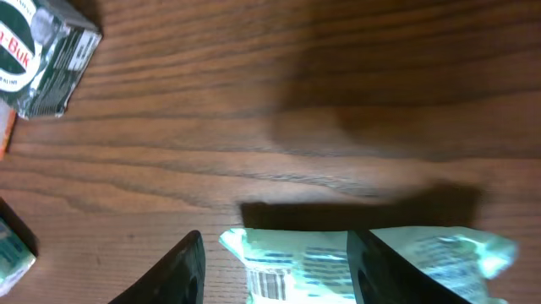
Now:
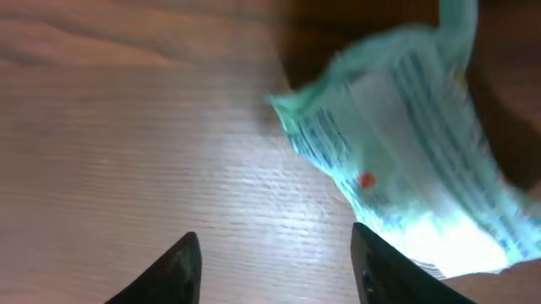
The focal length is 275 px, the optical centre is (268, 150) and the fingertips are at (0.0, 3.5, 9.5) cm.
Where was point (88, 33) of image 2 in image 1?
[136, 189]
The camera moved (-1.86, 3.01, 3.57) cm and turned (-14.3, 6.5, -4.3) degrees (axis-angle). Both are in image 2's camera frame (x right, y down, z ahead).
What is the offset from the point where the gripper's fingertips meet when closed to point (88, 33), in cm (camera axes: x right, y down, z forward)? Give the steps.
In image 1: (136, 189)
Lens distortion: small
Without the rotation = (136, 189) rotated by (14.3, -6.5, 4.3) degrees = (95, 108)
Parallax in y = 108 − 33 = 75 px
Pixels from centre = 108 − 150 = -42 px
Depth = (focal length × move down − pixels from centre × move ahead) / parallax = (275 × 3.01 − (-42) × 3.57) / 75 = (827.75 − (-149.94)) / 75 = 977.69 / 75 = 13.0 cm
Right of the camera = (x − centre x) × depth / focal length = (88 − 268) × 13.0 / 275 = -8.5 cm
Down from the camera = (y − centre y) × depth / focal length = (33 − 150) × 13.0 / 275 = -5.5 cm
Offset = (right, down, depth) − fingertips = (-8.5, -5.5, 13.0) − (0.0, 3.5, 9.5) = (-8.5, -9.0, 3.5) cm
Between the fingers? no
